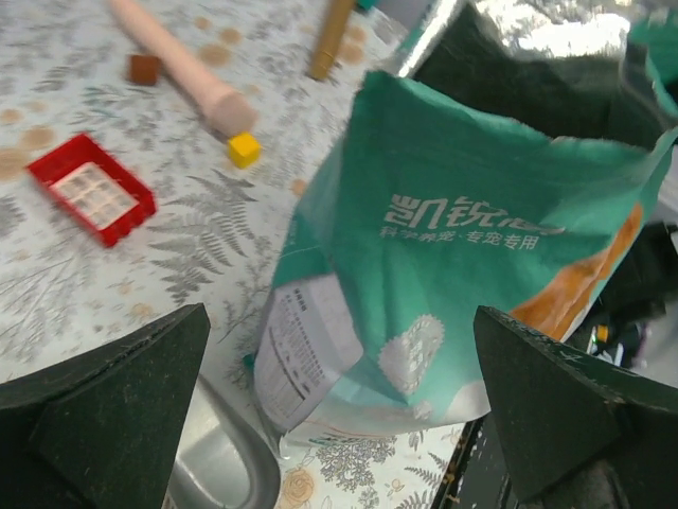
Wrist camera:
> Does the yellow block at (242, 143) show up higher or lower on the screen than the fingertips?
higher
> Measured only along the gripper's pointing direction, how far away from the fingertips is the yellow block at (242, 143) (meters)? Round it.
about 0.33 meters
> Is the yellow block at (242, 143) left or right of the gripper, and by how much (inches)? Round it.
left: 4 inches
